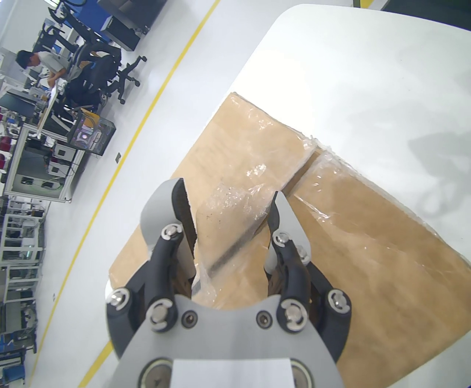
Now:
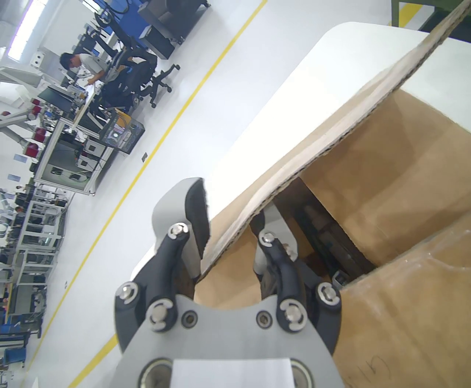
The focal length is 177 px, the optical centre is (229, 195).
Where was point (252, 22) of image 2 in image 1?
[218, 7]
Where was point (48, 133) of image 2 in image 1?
[13, 141]
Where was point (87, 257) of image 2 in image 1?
[71, 266]
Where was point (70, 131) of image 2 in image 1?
[38, 137]
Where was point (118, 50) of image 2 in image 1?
[79, 45]
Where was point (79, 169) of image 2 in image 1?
[50, 176]
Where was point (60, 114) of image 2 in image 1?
[23, 120]
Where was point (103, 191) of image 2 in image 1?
[79, 197]
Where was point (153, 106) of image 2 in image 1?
[122, 102]
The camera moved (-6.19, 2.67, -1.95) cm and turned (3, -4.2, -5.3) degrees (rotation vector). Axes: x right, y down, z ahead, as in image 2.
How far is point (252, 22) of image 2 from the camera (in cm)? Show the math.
Match in image 1: (218, 7)
Lens distortion: too large to triangulate
Estimated depth ≈ 166.2 cm
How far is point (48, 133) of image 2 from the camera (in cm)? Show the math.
Match in image 1: (13, 141)
Lens distortion: too large to triangulate
Estimated depth ≈ 283.4 cm
